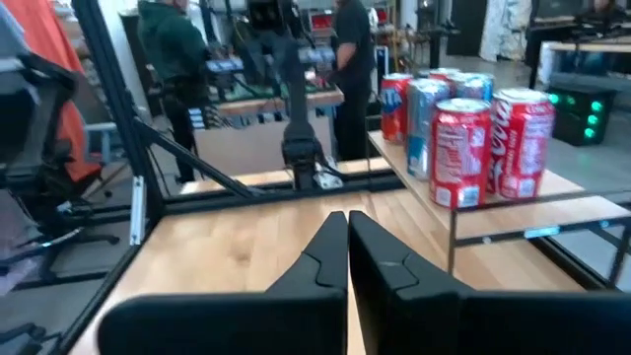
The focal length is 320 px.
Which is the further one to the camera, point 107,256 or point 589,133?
point 589,133

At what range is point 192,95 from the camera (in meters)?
2.04

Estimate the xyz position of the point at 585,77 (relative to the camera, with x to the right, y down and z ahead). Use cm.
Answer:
(272.3, -100.2, 319.3)

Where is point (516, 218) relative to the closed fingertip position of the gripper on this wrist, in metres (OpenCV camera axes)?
(0.214, 0.027, 0.245)

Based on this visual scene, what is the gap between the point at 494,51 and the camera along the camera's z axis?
5.11 meters

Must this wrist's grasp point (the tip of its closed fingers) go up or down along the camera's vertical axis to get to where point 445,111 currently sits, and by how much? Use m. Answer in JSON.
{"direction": "up", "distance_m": 0.088}

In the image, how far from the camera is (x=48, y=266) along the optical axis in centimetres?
192.1

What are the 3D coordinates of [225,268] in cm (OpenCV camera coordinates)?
(-15.6, 16.0, 56.0)

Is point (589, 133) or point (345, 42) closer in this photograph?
point (345, 42)

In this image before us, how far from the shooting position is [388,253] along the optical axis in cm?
7.3

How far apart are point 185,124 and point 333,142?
96.7cm

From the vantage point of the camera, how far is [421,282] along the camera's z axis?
61 mm

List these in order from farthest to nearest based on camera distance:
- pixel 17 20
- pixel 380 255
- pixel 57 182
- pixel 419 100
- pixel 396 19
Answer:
pixel 396 19, pixel 17 20, pixel 57 182, pixel 419 100, pixel 380 255

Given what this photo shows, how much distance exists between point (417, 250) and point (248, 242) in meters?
0.32

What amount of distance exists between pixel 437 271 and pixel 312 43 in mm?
421

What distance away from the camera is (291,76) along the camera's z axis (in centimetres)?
42.7

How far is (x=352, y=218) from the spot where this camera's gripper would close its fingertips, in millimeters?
14

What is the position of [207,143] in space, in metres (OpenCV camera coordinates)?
(-0.681, -0.215, 2.044)

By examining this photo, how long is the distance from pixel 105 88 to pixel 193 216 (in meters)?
0.32

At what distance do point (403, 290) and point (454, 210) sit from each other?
29.7 centimetres

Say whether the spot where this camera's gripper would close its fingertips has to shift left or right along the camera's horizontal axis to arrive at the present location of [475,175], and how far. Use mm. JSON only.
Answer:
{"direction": "right", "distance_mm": 165}

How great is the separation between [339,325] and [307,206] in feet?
2.29

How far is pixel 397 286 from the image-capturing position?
6.0 centimetres

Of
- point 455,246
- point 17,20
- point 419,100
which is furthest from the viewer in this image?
point 17,20

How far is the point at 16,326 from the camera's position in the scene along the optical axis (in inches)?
59.52

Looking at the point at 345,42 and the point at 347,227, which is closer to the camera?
the point at 347,227

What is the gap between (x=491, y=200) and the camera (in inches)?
15.18
